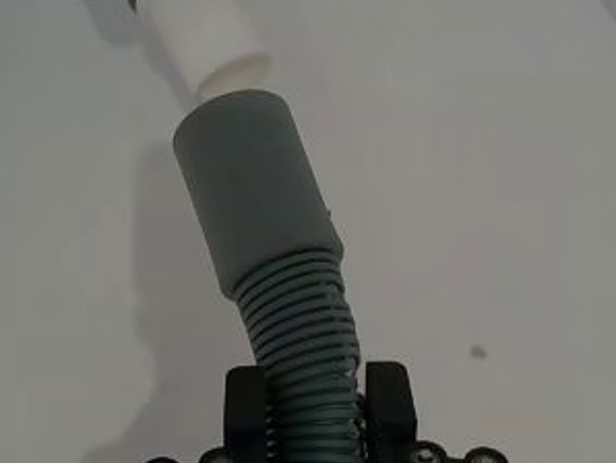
the surface at (85, 17) or the ribbed hose located at (313, 389) in front - the ribbed hose located at (313, 389)
plain grey cuff (x, y) - (251, 193)
closest to lens, the surface at (317, 240) or the surface at (493, 282) - the surface at (317, 240)
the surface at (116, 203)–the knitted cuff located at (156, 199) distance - no knitted cuff in this image
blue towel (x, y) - blue towel not found
